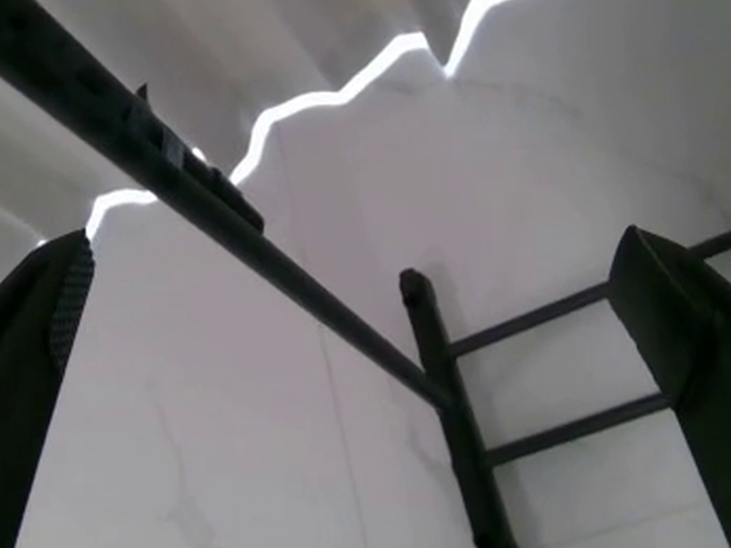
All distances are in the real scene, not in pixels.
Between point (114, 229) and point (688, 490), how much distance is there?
104.6 cm

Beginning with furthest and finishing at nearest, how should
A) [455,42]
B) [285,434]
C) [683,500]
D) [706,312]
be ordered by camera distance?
[455,42] → [285,434] → [683,500] → [706,312]

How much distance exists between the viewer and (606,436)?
78.5 cm

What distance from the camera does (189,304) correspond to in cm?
113.4

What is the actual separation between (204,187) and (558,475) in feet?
1.79

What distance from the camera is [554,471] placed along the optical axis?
31.14 inches

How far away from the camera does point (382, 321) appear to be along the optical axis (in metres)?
0.96

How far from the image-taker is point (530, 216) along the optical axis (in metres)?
0.94

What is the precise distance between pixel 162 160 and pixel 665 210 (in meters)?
0.66

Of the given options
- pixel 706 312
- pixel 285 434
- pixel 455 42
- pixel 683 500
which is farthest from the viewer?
pixel 455 42

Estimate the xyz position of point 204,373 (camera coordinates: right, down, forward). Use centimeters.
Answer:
(-25.8, 15.8, 105.9)

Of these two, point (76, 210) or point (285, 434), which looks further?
point (76, 210)

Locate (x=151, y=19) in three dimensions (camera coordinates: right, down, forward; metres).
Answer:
(-0.326, -0.386, 1.002)

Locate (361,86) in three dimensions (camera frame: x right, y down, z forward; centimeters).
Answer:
(-1.1, -32.2, 117.9)

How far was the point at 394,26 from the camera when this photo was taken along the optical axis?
3.692 ft

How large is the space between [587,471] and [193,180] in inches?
22.18

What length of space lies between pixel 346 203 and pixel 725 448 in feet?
3.05

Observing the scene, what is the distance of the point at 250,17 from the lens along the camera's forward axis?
3.457ft

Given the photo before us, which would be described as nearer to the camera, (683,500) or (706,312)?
(706,312)

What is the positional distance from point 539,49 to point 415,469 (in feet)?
2.13

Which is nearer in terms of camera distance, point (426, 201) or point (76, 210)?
point (426, 201)

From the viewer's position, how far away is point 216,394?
40.62 inches

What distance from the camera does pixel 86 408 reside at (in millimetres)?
1136
